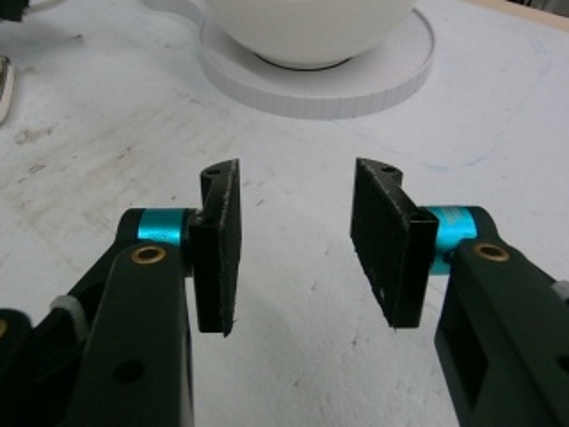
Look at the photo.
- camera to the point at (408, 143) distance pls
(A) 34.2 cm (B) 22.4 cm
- B
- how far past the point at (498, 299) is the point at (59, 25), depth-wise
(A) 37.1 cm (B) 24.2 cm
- B
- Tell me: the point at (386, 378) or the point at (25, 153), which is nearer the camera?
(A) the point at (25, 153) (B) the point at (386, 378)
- B
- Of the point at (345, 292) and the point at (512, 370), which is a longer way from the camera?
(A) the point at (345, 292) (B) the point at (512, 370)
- A
